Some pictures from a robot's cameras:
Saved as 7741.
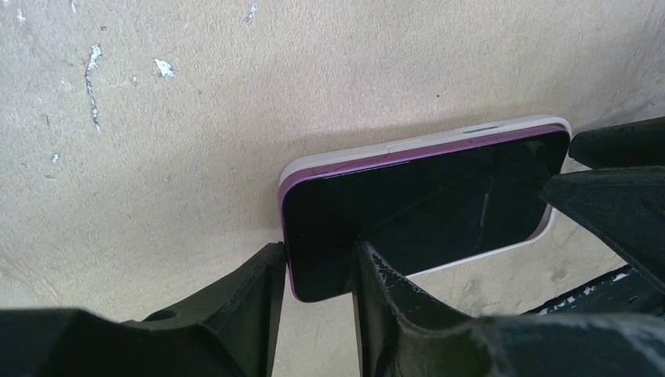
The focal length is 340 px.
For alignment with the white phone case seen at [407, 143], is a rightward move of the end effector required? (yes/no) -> yes
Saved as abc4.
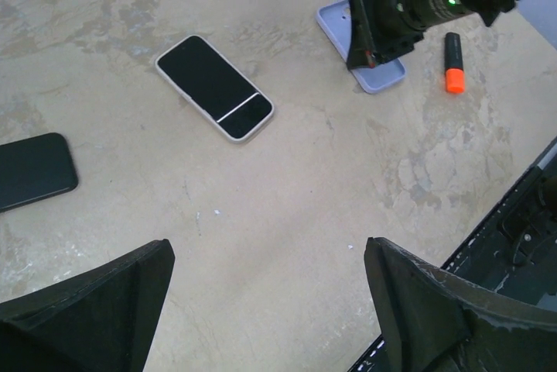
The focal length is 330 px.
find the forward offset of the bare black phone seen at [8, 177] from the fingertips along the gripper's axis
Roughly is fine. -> 6 in
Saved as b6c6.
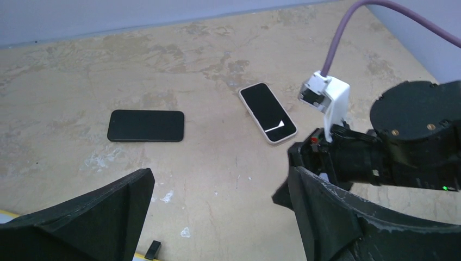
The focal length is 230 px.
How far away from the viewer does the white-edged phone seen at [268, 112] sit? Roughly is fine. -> 20 in
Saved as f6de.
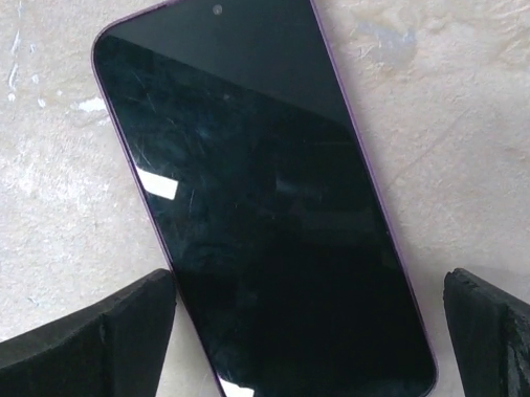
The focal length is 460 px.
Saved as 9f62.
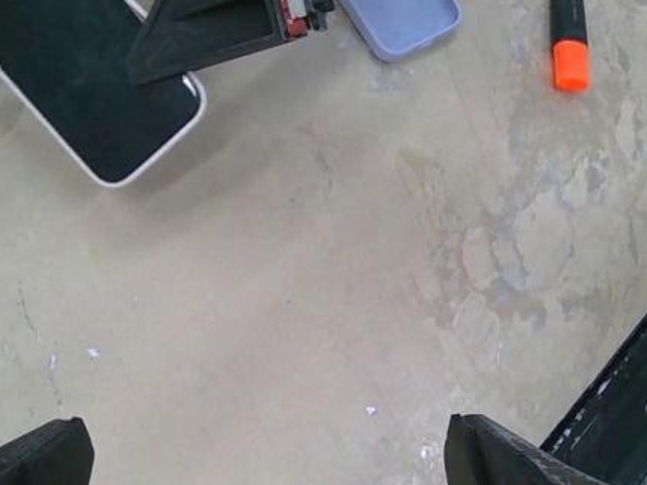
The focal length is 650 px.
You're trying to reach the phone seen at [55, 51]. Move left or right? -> left
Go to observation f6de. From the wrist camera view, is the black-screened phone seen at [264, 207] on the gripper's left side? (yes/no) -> yes
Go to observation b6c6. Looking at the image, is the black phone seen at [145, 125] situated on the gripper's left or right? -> left
